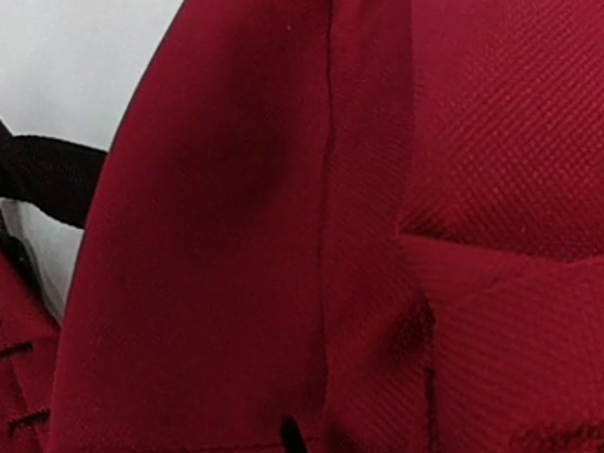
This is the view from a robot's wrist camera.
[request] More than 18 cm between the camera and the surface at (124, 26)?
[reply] yes
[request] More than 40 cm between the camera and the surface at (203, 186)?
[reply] no
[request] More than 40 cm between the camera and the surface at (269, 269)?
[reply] no
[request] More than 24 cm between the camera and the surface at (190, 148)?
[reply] no
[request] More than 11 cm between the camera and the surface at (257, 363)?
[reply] yes
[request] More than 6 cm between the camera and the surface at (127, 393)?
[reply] yes
